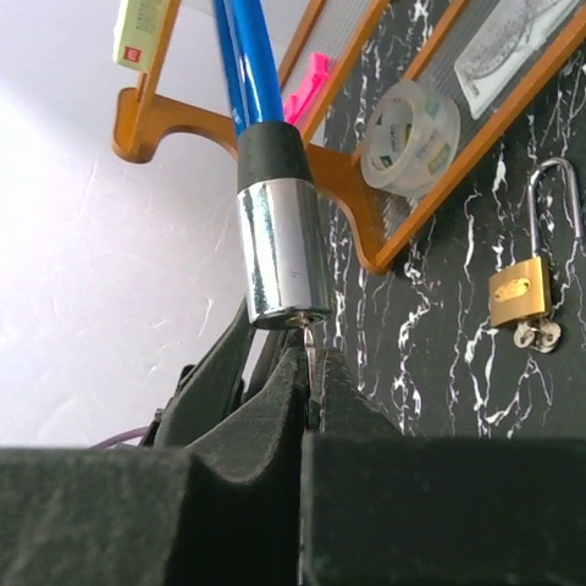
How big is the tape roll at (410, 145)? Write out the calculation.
Physical size ~ 10.2 cm
Opposite edges: (394, 193), (427, 91)
Size in pixels = sqrt((427 - 394)**2 + (193 - 91)**2) = 107 px
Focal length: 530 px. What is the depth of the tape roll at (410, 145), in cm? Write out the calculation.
Distance from the camera = focal length * physical size / size in pixels = 530 * 10.2 / 107 = 50.5 cm
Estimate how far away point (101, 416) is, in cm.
68.5
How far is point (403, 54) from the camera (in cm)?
66.3
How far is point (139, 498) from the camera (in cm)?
3.2
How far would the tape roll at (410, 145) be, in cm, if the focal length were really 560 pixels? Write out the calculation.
Distance from the camera = focal length * physical size / size in pixels = 560 * 10.2 / 107 = 53.4 cm
